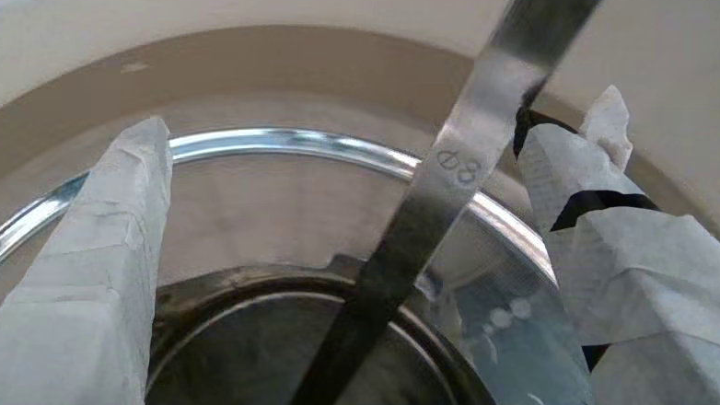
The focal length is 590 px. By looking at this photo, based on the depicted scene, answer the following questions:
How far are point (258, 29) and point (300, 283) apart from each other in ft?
0.287

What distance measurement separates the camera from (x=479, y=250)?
7.16 inches

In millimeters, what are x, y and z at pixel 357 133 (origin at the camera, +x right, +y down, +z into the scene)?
(-1, -22, 183)

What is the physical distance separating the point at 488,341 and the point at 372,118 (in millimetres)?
74

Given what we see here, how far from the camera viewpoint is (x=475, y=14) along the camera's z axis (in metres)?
0.205

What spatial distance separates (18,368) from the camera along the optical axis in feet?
0.207

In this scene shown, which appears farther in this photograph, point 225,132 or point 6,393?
point 225,132

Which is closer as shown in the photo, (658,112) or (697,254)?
(697,254)

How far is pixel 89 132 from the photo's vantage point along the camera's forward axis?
0.180m

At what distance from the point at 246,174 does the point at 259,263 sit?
0.090ft

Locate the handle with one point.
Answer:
[501, 91]

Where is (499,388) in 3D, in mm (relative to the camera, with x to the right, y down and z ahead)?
(38, 51, 172)

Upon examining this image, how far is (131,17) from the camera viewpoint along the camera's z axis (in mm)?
199

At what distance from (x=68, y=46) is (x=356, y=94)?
10.3 cm

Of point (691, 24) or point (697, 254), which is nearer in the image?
point (697, 254)

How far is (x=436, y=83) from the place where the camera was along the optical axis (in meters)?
0.191

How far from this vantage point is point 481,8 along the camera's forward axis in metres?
0.206

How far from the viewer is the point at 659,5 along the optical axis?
0.704ft
